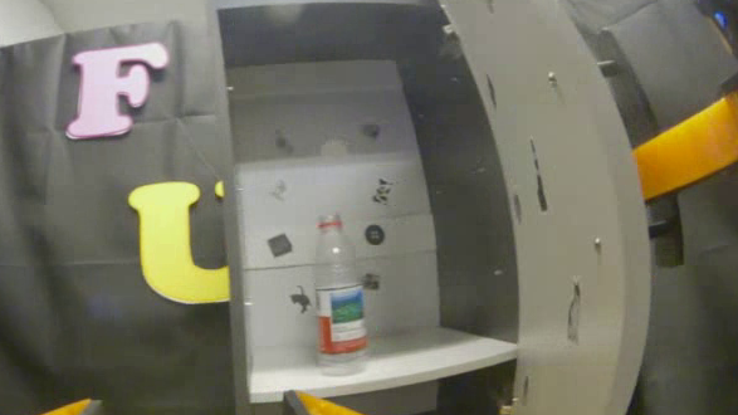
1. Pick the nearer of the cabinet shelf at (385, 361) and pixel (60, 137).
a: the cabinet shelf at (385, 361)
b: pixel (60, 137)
a
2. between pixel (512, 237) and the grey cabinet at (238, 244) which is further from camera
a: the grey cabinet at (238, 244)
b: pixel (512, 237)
b
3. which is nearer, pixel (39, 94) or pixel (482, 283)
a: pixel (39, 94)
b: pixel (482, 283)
b
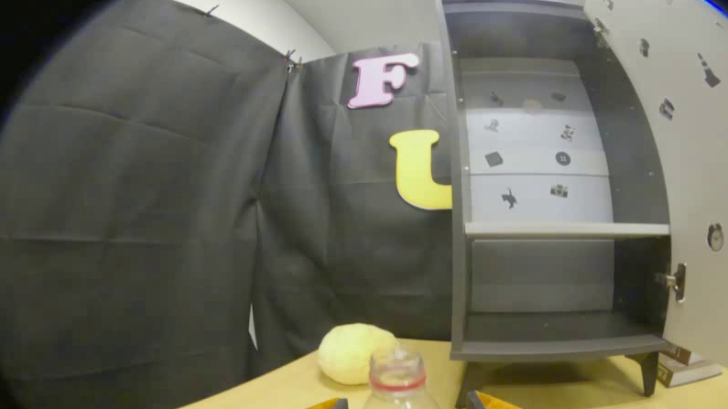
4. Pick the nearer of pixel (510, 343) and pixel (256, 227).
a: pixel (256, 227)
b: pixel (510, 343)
b
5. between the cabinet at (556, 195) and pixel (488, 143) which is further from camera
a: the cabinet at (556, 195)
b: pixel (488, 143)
b
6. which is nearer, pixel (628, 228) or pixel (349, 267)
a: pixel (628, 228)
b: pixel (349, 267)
a
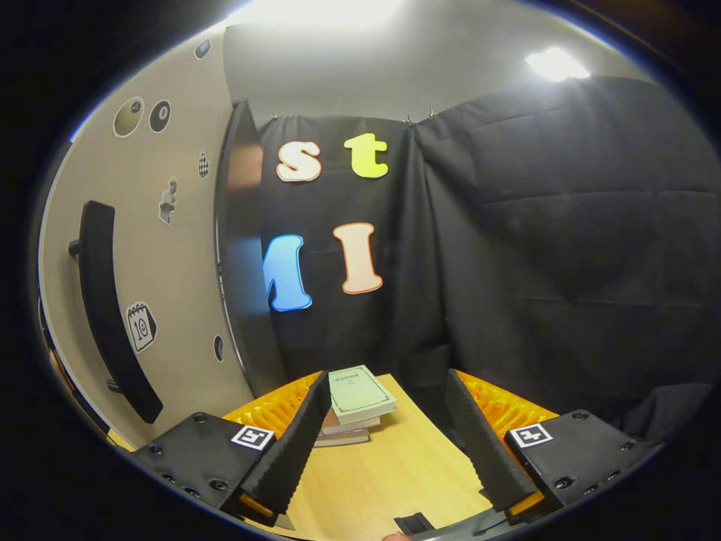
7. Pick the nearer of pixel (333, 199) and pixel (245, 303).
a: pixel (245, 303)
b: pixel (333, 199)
a
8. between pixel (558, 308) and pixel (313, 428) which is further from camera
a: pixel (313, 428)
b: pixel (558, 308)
b
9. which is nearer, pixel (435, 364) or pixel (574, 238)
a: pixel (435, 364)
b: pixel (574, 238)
b
